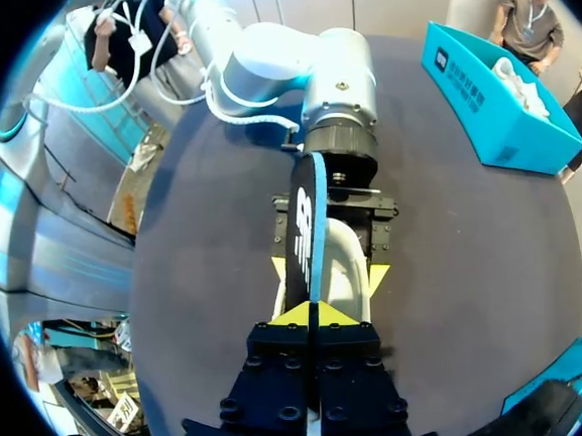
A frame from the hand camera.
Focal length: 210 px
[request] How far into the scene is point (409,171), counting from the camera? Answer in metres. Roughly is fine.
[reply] 0.27 m
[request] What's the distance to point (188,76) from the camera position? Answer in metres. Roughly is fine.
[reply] 0.80 m
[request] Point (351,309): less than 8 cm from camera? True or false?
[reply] False
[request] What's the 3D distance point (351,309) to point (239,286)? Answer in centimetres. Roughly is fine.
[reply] 17 cm
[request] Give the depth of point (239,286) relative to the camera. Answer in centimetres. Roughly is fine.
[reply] 26 cm
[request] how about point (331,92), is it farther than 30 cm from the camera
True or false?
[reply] False
